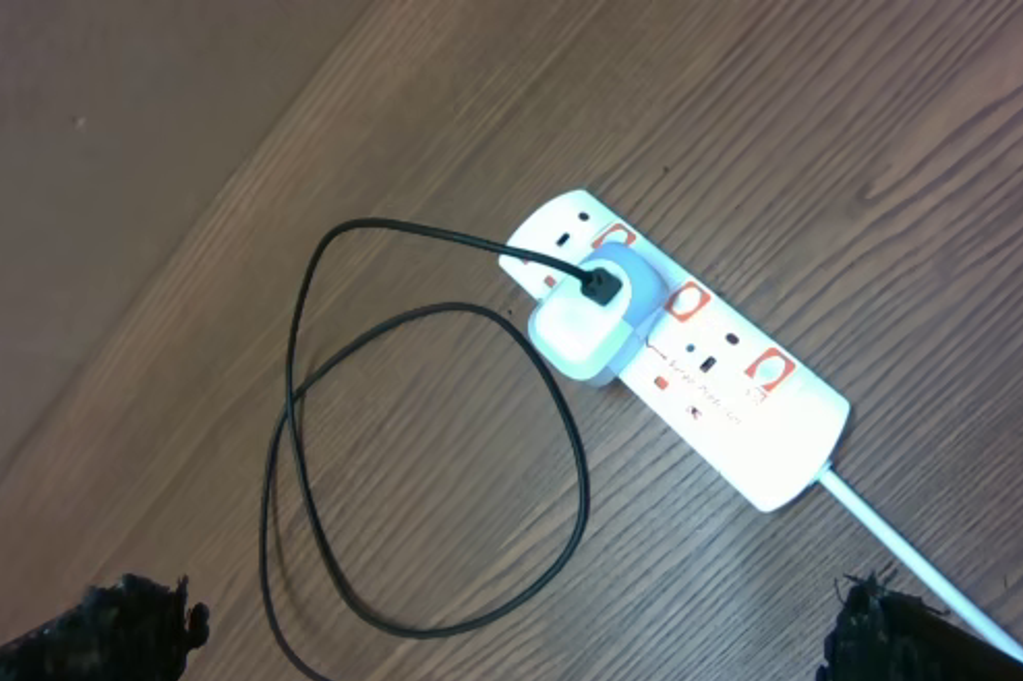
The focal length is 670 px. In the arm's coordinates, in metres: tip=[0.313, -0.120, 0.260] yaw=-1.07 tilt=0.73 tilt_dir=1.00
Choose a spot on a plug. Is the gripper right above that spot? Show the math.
Plug: pixel (595, 313)
Spot straight below the gripper: (726, 535)
Gap right in the image ≈ -0.051 m
Gap up in the image ≈ 0.107 m
Image right, in the arm's axes = (cos(yaw), sin(yaw)) = (cos(-1.07), sin(-1.07)) = (0.480, -0.877)
Image up, in the arm's axes = (-sin(yaw), cos(yaw)) = (0.877, 0.480)
Move = gap right × image right + gap up × image up = -0.051 × (0.480, -0.877) + 0.107 × (0.877, 0.480) = (0.069, 0.096) m
Target = tip + move = (0.313, -0.120) + (0.069, 0.096) = (0.382, -0.024) m
Distance to move = √(0.069² + 0.096²) = 0.118 m
Lined up (within 0.02 m)? 0.118 ≥ 0.02, so no
